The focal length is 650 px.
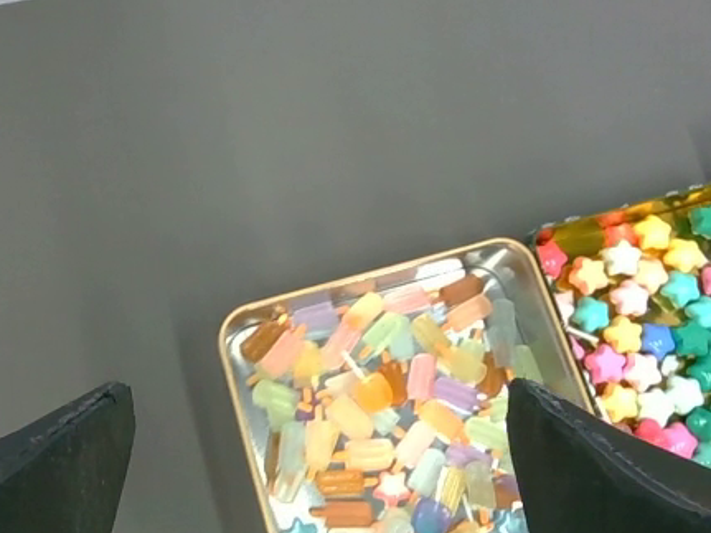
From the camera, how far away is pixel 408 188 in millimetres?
437

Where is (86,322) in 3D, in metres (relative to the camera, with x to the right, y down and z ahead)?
(-0.165, 0.034, 0.383)

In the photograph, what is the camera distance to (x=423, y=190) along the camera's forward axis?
17.24 inches

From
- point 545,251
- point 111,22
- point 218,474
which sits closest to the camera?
point 218,474

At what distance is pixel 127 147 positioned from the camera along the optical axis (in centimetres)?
42.3

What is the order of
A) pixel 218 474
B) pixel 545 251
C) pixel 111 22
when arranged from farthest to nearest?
pixel 111 22, pixel 545 251, pixel 218 474

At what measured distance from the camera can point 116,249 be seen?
1.312ft

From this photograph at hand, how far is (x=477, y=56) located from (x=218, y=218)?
0.719ft

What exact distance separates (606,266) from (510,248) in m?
0.083

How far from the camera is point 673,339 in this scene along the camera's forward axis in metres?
0.414

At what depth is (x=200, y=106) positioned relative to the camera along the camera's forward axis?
0.438 meters

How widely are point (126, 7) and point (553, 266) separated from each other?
0.342 metres

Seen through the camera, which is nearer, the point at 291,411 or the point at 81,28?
the point at 291,411

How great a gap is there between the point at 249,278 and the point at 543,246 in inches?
7.38

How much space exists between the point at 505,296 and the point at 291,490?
0.591 feet

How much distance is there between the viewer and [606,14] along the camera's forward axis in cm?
50.1

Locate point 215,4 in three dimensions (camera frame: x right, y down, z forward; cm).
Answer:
(-10.0, -18.6, 46.5)

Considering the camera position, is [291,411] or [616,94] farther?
[616,94]

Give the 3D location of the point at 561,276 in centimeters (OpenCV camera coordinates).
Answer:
(13.1, 0.7, 41.9)

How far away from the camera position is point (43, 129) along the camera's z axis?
0.420 metres

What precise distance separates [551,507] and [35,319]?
1.146 ft

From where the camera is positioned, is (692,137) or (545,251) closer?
(545,251)

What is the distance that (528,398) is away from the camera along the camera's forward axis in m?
0.134
